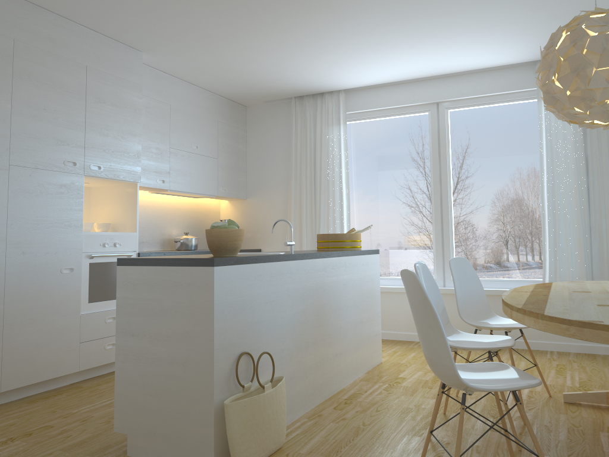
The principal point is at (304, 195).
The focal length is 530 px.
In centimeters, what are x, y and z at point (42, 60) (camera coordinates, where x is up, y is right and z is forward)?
(95, -185, 372)

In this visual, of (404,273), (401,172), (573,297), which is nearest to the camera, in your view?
(404,273)

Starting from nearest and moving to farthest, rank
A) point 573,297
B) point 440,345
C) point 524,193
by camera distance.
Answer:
1. point 440,345
2. point 573,297
3. point 524,193

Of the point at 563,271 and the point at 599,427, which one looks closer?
the point at 599,427

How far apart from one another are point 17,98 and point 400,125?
12.1 ft

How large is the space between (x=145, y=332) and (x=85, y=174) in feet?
6.20

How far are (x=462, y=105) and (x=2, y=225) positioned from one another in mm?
4251

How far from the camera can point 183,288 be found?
97.3 inches

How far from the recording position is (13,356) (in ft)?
11.2

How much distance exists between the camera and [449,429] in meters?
2.85

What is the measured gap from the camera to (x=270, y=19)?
3.99 m

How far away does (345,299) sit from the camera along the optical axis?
12.5 ft

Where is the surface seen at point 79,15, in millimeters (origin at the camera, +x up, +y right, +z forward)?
(1322, -1659, 3880)

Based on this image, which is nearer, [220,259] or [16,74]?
[220,259]

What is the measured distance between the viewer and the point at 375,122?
5842mm

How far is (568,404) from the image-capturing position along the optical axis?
128 inches

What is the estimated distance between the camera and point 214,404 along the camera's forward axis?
235 cm

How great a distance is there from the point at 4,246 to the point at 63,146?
0.83 meters

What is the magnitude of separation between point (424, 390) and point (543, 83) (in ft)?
7.00

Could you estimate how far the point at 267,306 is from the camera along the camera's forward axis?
2810 mm

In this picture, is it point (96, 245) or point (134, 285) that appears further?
point (96, 245)

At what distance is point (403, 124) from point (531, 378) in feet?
12.9

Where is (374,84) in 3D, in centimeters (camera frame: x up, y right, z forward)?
(119, 75, 566)
